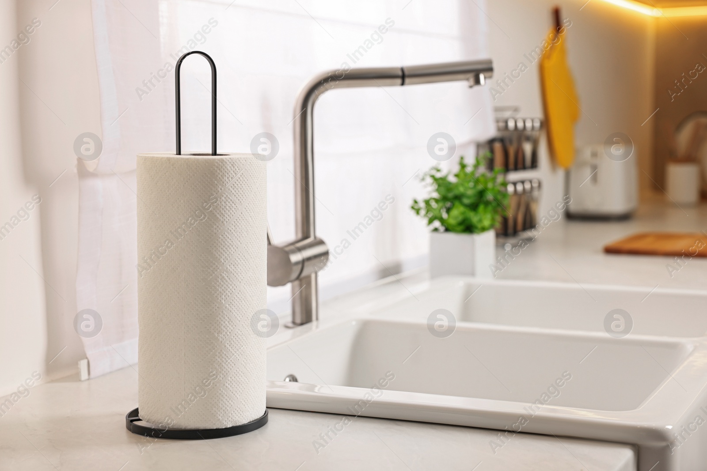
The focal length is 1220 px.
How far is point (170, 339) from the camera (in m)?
0.955
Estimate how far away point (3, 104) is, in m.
1.125
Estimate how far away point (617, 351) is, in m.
1.235
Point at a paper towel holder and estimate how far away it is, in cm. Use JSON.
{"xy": [134, 412], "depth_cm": 102.5}
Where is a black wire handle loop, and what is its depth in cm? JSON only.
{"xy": [180, 105], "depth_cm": 96.2}
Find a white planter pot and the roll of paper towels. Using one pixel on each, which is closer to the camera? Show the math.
White planter pot: pixel (461, 254), depth ≈ 167.9 cm
Roll of paper towels: pixel (200, 289), depth ≈ 94.8 cm
Depths: 94.8 < 167.9
Closer to the camera: roll of paper towels
